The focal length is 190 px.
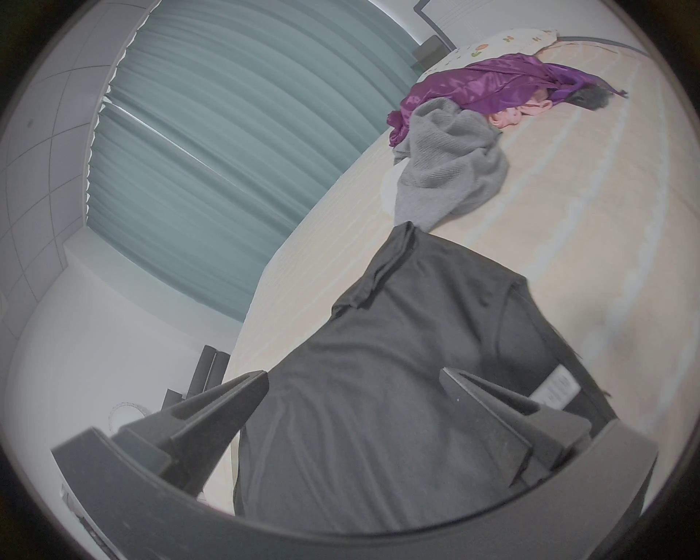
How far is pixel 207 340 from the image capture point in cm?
189.2

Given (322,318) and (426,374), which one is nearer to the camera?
(426,374)

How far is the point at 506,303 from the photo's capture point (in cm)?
12.6

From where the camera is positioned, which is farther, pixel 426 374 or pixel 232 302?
pixel 232 302

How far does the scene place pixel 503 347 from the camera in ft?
0.370

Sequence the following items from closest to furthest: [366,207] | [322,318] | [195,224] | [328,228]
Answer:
[322,318] < [366,207] < [328,228] < [195,224]

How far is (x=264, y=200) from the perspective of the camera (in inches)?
54.99

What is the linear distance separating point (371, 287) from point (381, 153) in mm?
649

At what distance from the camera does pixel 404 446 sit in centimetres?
12.7

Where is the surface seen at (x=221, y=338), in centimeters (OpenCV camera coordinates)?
(-161.2, 72.8, 203.3)

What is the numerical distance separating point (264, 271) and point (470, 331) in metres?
1.378

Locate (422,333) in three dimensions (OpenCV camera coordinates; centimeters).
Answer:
(7.1, 5.2, 17.4)

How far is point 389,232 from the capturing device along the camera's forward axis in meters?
0.317

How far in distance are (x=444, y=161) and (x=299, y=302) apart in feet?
1.384

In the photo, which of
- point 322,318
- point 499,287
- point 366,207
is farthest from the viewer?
point 366,207

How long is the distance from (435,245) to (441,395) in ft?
0.506

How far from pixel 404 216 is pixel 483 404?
25.2cm

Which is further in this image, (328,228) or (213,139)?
(213,139)

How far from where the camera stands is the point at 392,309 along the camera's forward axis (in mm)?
221

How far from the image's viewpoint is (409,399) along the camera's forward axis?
0.492 feet

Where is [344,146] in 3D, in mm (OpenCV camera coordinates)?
(-35, -971, 1203)

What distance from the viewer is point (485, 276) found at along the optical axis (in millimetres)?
148

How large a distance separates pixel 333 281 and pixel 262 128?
53.99 inches
